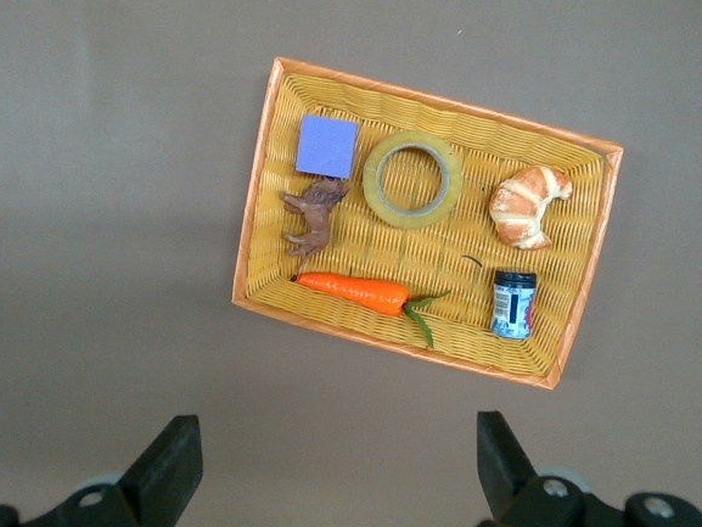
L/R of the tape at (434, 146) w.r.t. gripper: right
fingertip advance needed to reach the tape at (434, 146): 40 cm
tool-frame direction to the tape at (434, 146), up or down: up
